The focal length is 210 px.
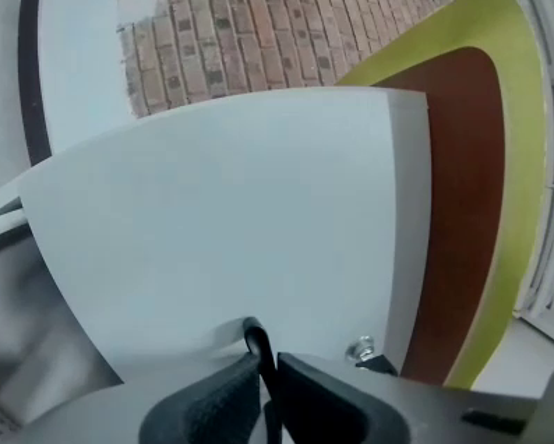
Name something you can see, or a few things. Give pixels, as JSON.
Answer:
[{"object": "small metal stud", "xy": [363, 351]}, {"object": "thin black handle", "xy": [256, 348]}]

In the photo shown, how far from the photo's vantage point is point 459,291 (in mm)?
140

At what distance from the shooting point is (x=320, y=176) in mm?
122

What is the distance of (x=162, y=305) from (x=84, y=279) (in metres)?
0.051

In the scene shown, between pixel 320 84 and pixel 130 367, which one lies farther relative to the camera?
pixel 320 84

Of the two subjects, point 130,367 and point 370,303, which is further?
point 370,303

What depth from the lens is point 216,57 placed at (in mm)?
547

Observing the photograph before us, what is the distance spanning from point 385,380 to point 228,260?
0.095m

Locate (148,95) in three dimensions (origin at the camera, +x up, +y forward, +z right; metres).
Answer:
(0.381, 0.522, -0.365)

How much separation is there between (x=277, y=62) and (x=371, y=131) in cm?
64.2

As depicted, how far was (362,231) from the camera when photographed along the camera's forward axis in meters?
0.140

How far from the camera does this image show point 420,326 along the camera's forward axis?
18.6cm

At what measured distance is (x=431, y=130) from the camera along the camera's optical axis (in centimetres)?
14.4

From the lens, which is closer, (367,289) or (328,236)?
(328,236)

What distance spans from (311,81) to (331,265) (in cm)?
69.7

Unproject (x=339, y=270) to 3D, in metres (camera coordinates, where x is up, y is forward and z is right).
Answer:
(-0.032, 0.140, 0.043)

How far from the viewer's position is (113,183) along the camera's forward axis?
0.091 metres

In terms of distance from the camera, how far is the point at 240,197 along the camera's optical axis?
0.111 metres
